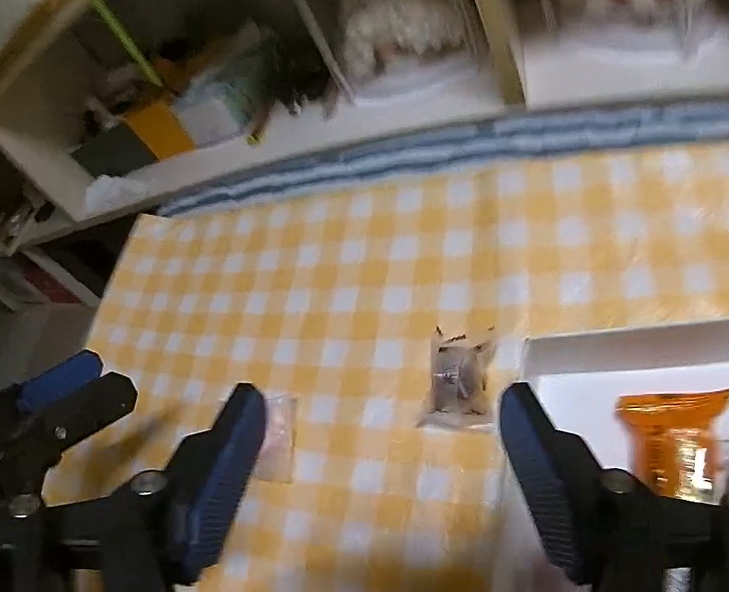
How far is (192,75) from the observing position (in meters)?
0.504

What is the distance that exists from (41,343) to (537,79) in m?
1.344

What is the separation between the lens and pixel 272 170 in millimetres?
419

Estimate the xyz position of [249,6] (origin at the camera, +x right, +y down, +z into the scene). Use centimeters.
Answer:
(-17.0, -41.5, 55.0)

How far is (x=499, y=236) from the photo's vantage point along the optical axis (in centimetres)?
27.9

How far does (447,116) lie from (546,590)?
13.75 inches

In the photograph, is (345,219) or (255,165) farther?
(255,165)

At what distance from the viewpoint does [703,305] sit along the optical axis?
0.204 metres

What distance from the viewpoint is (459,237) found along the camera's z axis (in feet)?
0.958

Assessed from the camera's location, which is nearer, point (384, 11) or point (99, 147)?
point (384, 11)

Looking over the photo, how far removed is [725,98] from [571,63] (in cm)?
14.0

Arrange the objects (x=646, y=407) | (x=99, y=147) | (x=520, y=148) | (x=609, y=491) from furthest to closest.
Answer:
1. (x=99, y=147)
2. (x=520, y=148)
3. (x=646, y=407)
4. (x=609, y=491)

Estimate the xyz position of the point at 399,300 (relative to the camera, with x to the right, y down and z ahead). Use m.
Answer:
(0.022, 0.003, 0.291)

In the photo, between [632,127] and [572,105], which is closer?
[632,127]

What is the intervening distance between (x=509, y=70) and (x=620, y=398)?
9.61 inches

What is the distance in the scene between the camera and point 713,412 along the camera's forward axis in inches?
6.51

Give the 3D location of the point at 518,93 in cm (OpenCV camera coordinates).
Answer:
(11.9, -15.6, 31.7)

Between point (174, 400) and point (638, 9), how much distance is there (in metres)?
0.501

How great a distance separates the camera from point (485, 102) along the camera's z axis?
1.141ft

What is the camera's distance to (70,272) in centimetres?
90.3

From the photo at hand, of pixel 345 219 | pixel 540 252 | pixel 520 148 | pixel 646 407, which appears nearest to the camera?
pixel 646 407

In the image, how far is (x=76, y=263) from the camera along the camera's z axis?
85.2cm

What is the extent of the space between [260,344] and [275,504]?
0.116 meters
